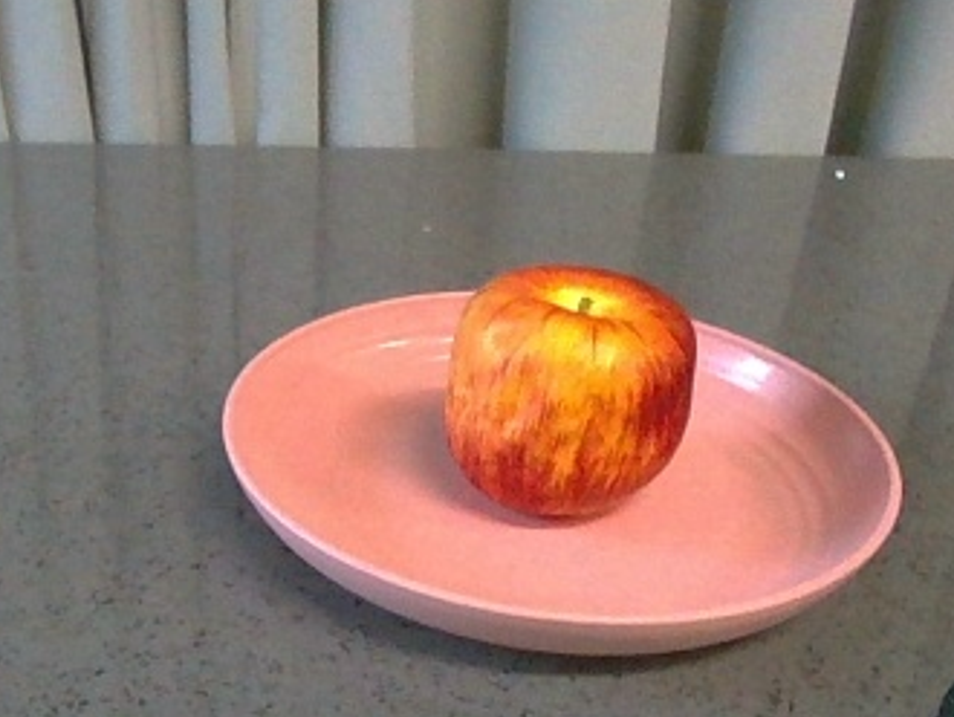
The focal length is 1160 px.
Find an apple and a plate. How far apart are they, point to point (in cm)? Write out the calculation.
Apple: at (573, 357), depth: about 29.8 cm
Plate: at (779, 492), depth: about 34.3 cm
Difference across the image: about 8.0 cm
Depth difference = 34.3 - 29.8 = 4.5 cm
Straight-line distance = sqrt(difference across the image^2 + depth difference^2) = sqrt(8.0^2 + 4.5^2) = 9.2 cm
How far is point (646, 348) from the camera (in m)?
0.301
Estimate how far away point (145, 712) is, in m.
0.269
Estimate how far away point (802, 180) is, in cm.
67.0
